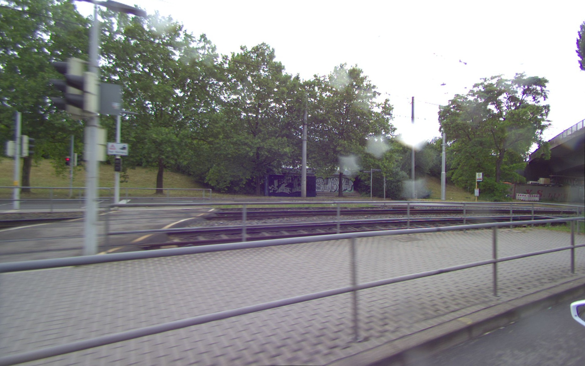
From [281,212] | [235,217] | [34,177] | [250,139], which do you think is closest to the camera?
[235,217]

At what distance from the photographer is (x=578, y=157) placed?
48.9 metres

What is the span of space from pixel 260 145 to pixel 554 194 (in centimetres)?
5519

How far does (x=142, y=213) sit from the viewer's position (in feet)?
37.6

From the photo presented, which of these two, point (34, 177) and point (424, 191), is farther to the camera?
point (424, 191)

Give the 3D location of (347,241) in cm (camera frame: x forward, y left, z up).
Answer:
(698, -124, -124)

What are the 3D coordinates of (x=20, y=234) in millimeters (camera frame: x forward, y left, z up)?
(6820, 6235, -1080)

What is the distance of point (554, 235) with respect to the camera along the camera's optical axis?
29.9 ft

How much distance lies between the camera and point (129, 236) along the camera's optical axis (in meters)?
6.95

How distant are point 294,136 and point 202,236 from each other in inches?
1019

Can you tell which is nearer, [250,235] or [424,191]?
[250,235]

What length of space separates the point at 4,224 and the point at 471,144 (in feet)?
142

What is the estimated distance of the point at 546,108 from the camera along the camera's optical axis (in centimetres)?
3869

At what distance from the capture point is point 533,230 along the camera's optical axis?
9.78 meters

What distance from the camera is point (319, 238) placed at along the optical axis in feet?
23.8

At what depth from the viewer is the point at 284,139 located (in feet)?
87.6

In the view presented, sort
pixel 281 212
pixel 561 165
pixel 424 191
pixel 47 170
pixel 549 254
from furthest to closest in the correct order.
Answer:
pixel 561 165 → pixel 424 191 → pixel 47 170 → pixel 281 212 → pixel 549 254

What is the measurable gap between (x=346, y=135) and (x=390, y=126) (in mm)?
8133

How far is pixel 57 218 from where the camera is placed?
10.4 meters

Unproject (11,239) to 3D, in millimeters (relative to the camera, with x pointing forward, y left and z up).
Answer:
(6402, 6048, -1121)

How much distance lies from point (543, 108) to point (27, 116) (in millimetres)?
53687

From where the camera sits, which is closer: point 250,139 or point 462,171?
point 250,139

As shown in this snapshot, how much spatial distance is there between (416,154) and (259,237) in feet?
140
